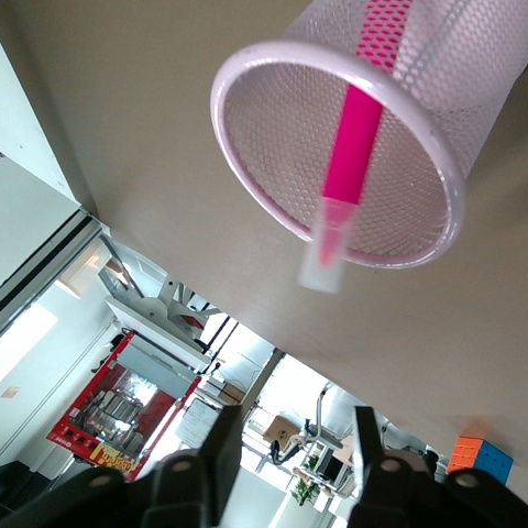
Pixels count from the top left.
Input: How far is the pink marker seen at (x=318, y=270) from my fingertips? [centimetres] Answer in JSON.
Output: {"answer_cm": 6.5}
